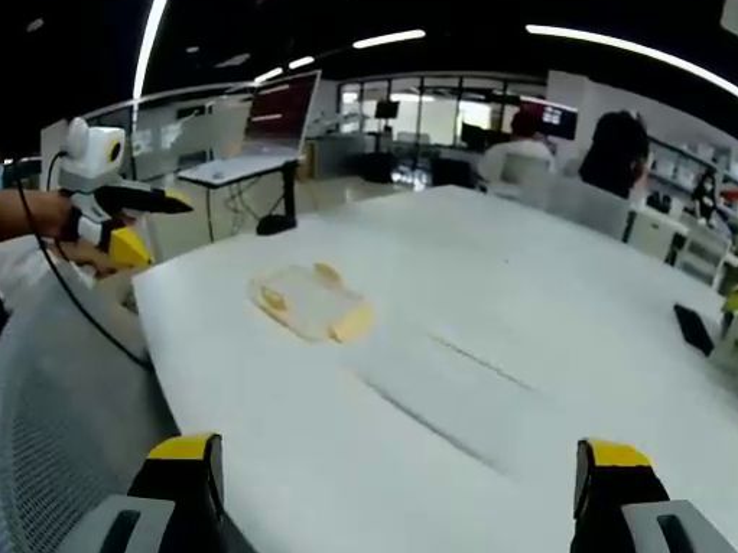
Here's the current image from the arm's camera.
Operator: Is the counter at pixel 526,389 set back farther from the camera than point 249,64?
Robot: No.
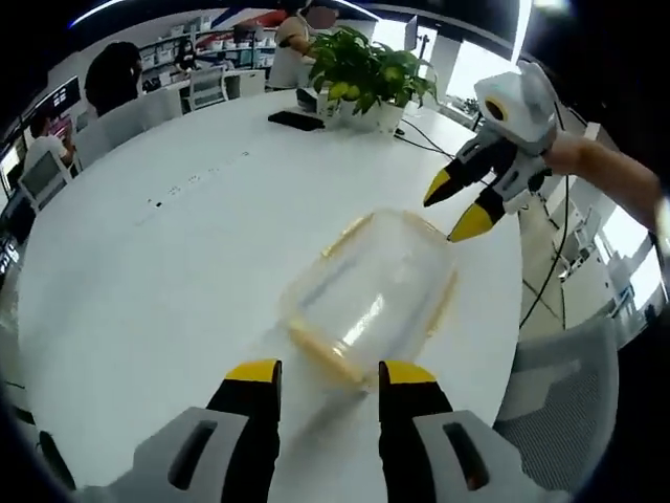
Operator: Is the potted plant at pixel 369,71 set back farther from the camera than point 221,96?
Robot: No.
